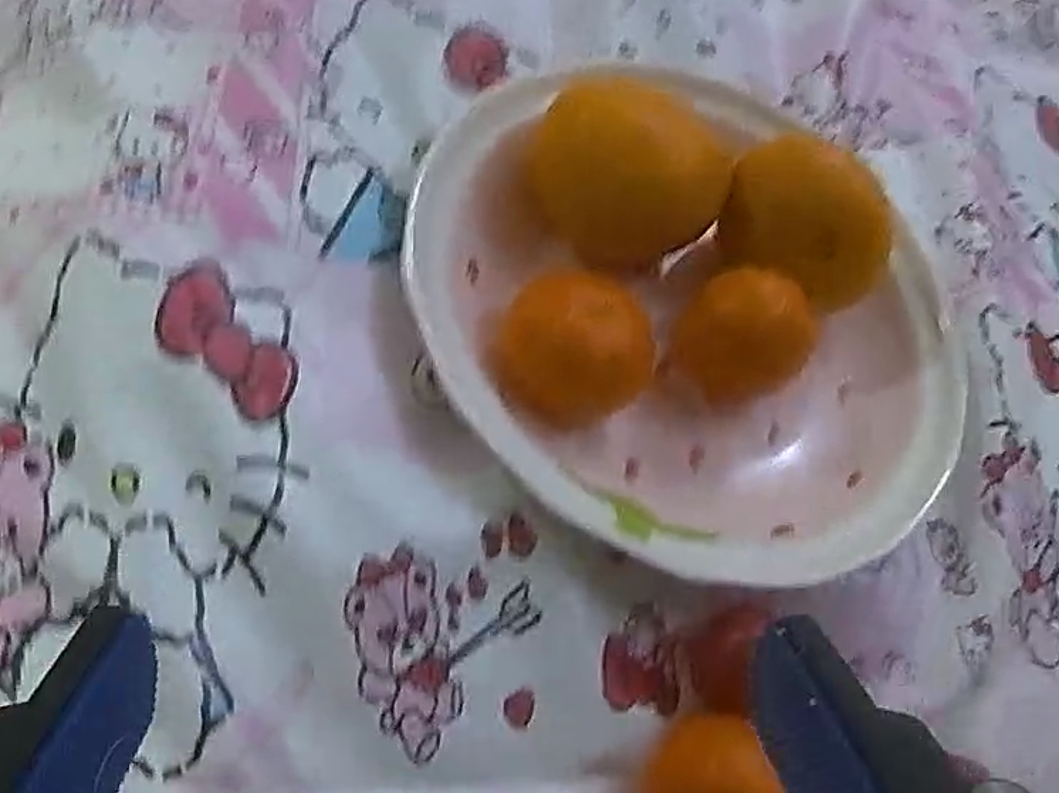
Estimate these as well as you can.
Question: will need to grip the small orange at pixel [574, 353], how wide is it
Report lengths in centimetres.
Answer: Around 4.5 centimetres

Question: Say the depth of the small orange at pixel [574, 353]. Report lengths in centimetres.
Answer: Around 24.0 centimetres

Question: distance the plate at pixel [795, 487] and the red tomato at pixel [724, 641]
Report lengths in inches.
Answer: Around 2.7 inches

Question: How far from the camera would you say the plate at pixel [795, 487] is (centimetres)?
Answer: Around 26.5 centimetres

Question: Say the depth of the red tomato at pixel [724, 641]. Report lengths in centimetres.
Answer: Around 21.8 centimetres

